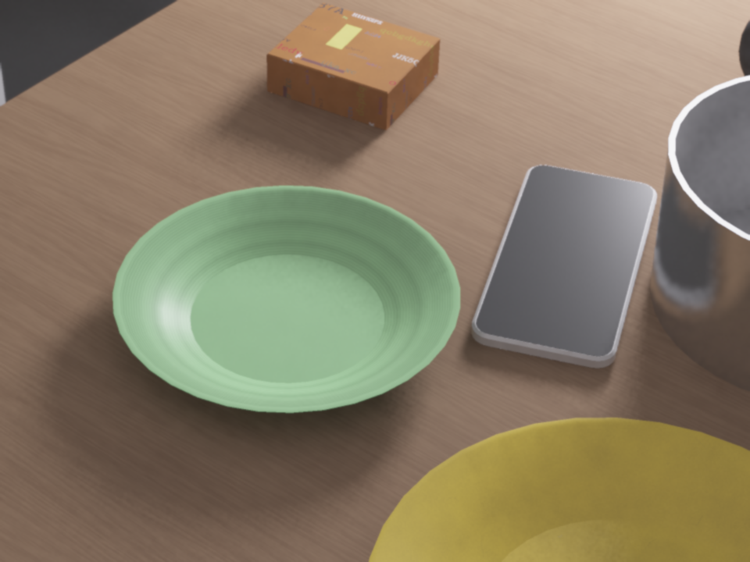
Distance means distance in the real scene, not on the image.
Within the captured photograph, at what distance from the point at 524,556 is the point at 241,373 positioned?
0.18 metres

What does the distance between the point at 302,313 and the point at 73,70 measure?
280 millimetres

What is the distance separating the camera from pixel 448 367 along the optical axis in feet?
2.99

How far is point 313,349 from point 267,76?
0.25 m

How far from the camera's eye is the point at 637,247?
97.9 centimetres

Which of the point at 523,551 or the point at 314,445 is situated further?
the point at 314,445

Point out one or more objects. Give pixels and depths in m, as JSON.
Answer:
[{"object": "phone", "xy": [566, 267], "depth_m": 0.964}]

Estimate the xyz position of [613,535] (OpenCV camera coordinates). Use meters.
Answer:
(0.112, 0.120, 0.821)

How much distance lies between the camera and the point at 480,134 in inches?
42.23

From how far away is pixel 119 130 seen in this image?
106.6 cm

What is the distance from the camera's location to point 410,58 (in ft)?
3.56

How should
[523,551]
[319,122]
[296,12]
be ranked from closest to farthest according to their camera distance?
[523,551] < [319,122] < [296,12]

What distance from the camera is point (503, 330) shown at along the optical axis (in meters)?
0.92

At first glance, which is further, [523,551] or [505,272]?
[505,272]

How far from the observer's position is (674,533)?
0.82 metres

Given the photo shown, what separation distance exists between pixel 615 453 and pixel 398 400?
0.383ft

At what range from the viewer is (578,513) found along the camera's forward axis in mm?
829

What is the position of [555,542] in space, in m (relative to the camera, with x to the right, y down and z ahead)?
(0.085, 0.123, 0.817)
